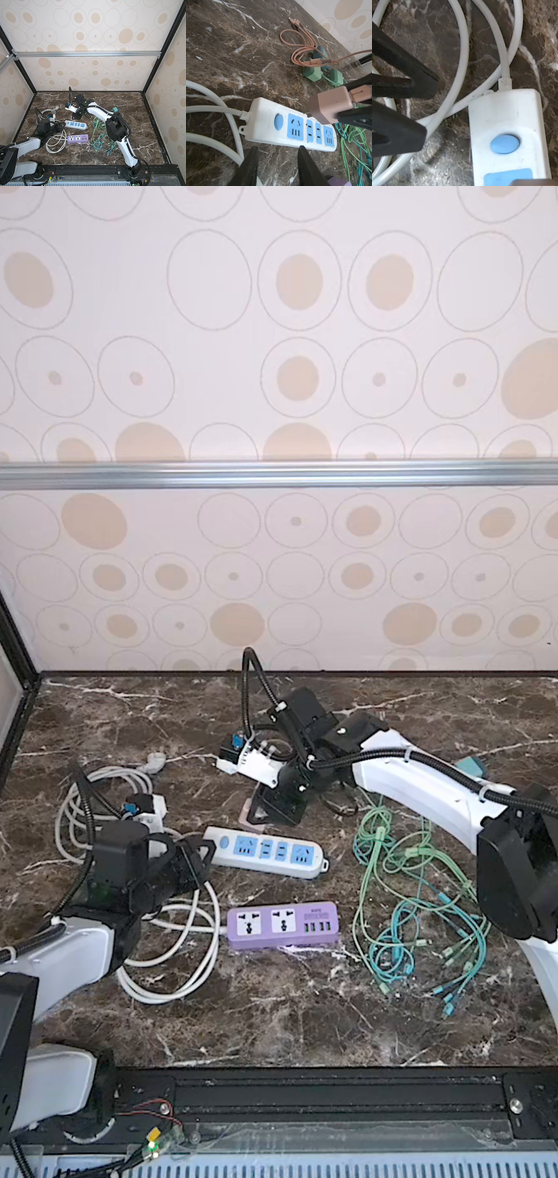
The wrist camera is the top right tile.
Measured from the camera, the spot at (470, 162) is 19.9cm away.
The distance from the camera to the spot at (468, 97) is 20.4cm.
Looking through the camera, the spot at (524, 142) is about 15.6cm away.
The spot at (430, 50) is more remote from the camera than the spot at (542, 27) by 3.8cm.
